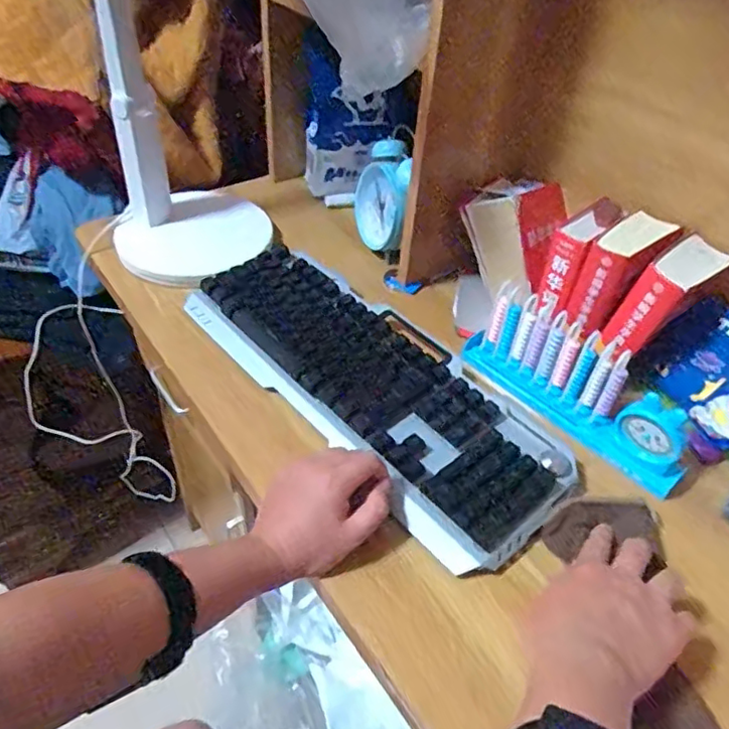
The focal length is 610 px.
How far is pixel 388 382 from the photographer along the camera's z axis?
1.931 feet

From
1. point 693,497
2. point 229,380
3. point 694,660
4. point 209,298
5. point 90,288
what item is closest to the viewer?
point 694,660

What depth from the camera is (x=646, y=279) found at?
21.86 inches

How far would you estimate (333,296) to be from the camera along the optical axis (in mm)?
667

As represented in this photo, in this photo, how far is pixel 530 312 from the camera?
0.607m

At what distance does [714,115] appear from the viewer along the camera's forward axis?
619 mm

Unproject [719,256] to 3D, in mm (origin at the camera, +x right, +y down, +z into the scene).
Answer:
(342, -104, 588)

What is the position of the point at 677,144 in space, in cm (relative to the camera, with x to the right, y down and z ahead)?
(33.2, -23.4, 64.8)

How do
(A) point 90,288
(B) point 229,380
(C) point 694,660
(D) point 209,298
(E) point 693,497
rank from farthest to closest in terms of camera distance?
1. (B) point 229,380
2. (A) point 90,288
3. (D) point 209,298
4. (E) point 693,497
5. (C) point 694,660

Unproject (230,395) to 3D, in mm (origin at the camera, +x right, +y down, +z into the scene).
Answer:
(-213, 49, 967)

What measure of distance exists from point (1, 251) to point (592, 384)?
2.624 ft

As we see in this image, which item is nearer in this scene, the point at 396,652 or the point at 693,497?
the point at 396,652

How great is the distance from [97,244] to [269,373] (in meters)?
0.339

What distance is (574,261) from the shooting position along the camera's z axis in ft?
1.973

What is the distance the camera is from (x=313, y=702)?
90.4cm

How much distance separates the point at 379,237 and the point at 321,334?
7.98 inches

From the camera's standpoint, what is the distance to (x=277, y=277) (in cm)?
68.5

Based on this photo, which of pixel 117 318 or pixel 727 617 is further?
pixel 117 318

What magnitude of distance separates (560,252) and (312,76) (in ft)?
1.395

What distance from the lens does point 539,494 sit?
0.512 m

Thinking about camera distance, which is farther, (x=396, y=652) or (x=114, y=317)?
(x=114, y=317)

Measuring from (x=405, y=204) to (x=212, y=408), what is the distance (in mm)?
464

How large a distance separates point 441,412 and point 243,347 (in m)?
0.220
